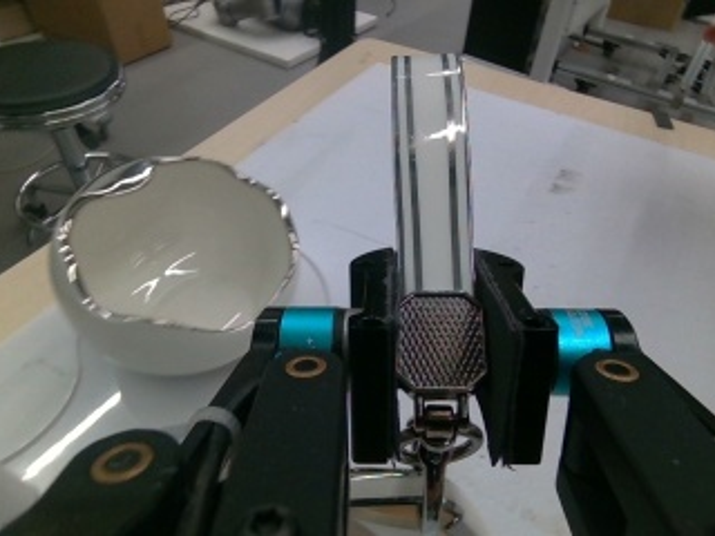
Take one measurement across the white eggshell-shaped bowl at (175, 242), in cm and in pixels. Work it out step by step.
Actual span ≈ 13.4 cm
Opposite edges: (116, 360), (221, 164)
Span in pixels = √((221 − 116)² + (360 − 164)²) = 222 px
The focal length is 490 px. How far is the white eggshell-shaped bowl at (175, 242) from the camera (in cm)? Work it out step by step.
Distance from the camera = focal length × actual span ÷ span in pixels = 490 × 13.4 ÷ 222 = 29.6 cm
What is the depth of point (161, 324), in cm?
23.1
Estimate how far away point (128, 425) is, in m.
0.272
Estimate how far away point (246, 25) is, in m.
2.241
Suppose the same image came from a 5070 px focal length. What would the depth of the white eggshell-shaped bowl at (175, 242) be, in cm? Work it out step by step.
Distance from the camera = focal length × actual span ÷ span in pixels = 5070 × 13.4 ÷ 222 = 306.0 cm
